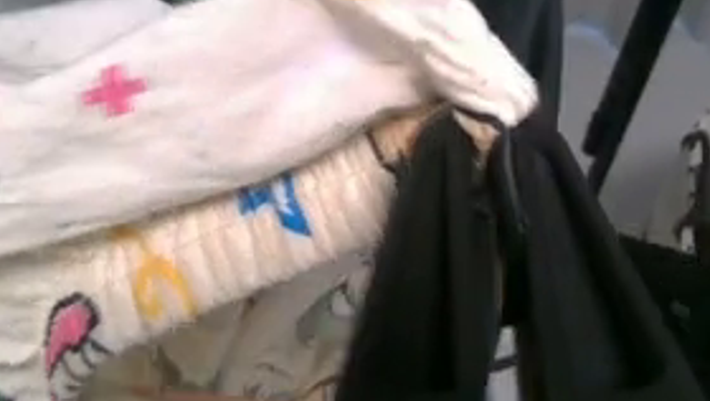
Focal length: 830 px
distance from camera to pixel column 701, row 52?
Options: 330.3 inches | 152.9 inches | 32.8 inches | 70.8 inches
70.8 inches
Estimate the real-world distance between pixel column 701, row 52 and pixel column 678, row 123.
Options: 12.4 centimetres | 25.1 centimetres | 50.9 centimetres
25.1 centimetres
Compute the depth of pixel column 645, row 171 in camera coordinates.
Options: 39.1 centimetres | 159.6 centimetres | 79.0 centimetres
159.6 centimetres
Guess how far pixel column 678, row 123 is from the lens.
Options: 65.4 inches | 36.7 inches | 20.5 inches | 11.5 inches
65.4 inches
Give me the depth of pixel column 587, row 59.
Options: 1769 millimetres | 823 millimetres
1769 millimetres
